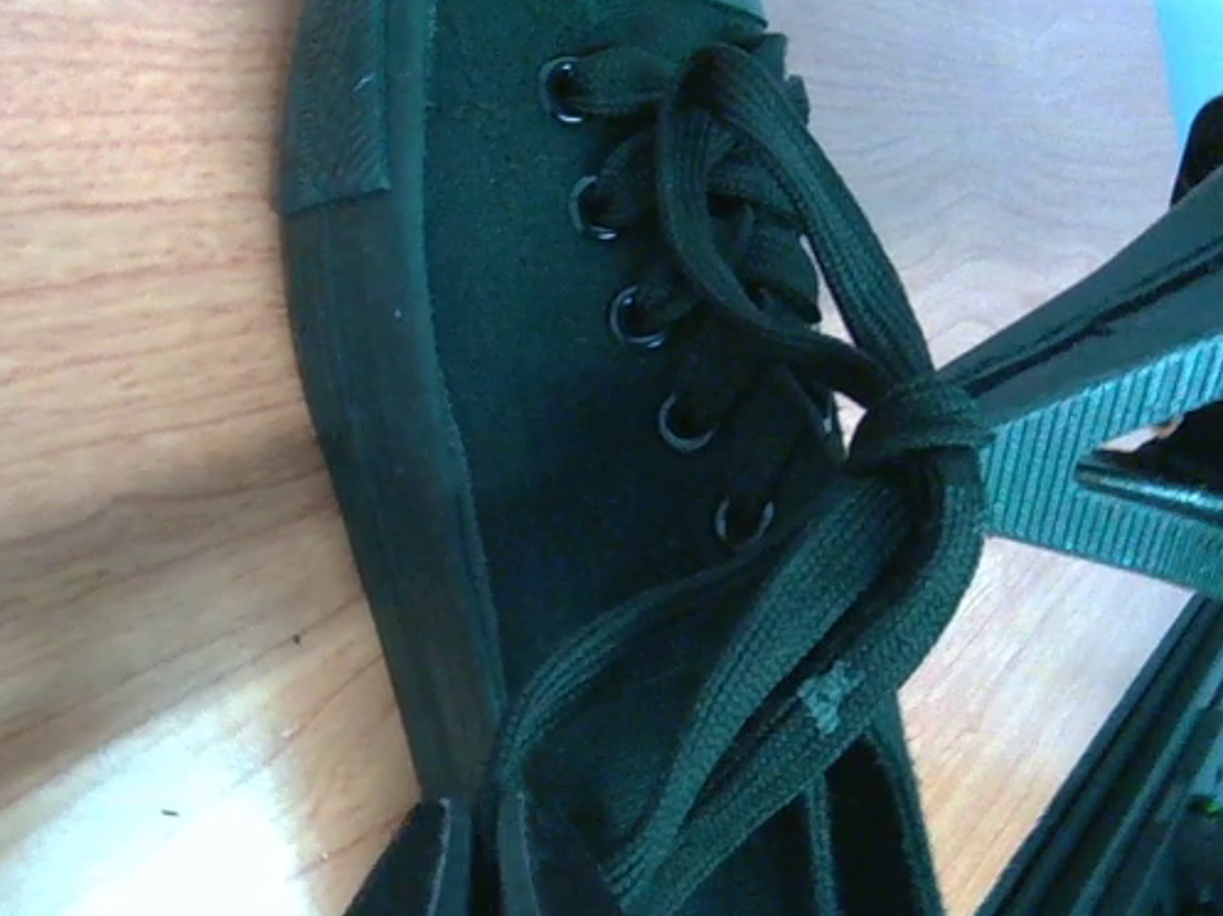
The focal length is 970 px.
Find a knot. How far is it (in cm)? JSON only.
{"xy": [924, 417], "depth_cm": 11.0}
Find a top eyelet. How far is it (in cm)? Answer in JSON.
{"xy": [557, 72], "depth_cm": 13.2}
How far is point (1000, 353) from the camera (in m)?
0.125
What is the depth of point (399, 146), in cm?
12.8
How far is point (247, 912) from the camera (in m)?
0.132
